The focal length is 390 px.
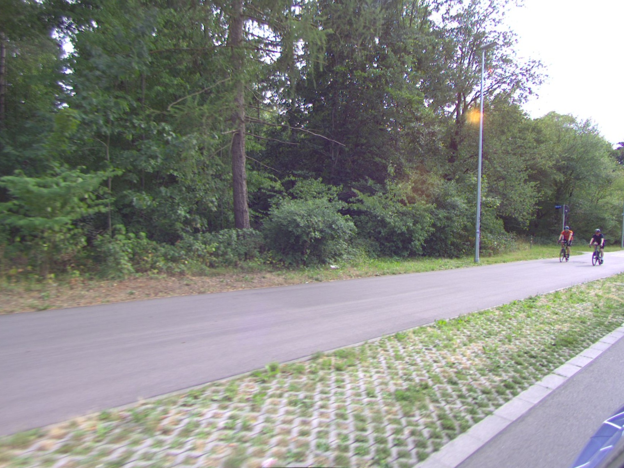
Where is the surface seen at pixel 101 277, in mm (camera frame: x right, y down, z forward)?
(-4286, 854, 7805)

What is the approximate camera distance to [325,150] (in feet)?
63.3

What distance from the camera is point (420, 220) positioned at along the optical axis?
15265mm

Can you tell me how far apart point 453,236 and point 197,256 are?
1102 cm

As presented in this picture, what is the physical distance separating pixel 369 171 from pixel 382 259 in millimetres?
6489

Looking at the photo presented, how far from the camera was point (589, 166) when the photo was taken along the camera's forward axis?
3663cm

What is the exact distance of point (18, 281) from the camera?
704 cm

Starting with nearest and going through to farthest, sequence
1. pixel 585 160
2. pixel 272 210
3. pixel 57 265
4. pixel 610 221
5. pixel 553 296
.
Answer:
pixel 57 265 < pixel 553 296 < pixel 272 210 < pixel 610 221 < pixel 585 160

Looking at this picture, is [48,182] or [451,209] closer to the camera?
[48,182]

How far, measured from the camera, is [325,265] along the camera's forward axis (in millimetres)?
11536

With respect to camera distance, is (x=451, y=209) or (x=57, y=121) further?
(x=451, y=209)

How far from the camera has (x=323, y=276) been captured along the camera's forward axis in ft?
33.2

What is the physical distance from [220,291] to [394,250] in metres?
8.77

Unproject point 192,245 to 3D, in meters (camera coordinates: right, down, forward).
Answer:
(-2.90, 0.26, 9.35)

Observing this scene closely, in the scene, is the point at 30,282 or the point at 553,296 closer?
the point at 30,282

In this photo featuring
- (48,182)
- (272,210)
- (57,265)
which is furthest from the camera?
(272,210)

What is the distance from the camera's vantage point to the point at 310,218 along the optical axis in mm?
10964

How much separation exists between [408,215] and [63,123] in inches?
455

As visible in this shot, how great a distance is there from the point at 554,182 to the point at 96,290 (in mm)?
43202

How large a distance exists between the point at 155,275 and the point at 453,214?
41.9 ft

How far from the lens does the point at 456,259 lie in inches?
626

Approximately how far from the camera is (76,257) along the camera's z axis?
8290 mm

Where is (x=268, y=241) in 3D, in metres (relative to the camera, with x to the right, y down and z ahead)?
(-1.38, 0.22, 12.13)
